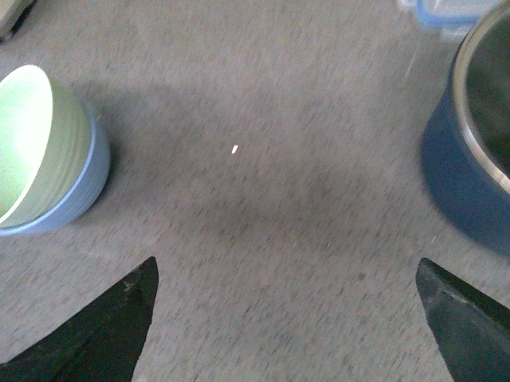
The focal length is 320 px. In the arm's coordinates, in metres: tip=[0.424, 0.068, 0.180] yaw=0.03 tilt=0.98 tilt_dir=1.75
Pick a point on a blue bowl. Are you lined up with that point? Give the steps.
Blue bowl: at (85, 190)
Where the gripper would land if it went straight down: (309, 311)
Gap right in the image ~ -0.177 m
Gap up in the image ~ 0.093 m
Image right, in the arm's axes = (cos(yaw), sin(yaw)) = (cos(0.03), sin(0.03)) = (1.000, 0.030)
Image up, in the arm's axes = (-sin(yaw), cos(yaw)) = (-0.030, 1.000)
Move = gap right * image right + gap up * image up = -0.177 * (1.000, 0.030) + 0.093 * (-0.030, 1.000) = (-0.180, 0.088) m
Goal = tip + move = (0.424, 0.068) + (-0.180, 0.088) = (0.244, 0.156) m
Distance to move = sqrt((-0.180)**2 + 0.088**2) = 0.200 m
Lined up (within 0.02 m)? 0.200 >= 0.02, so no
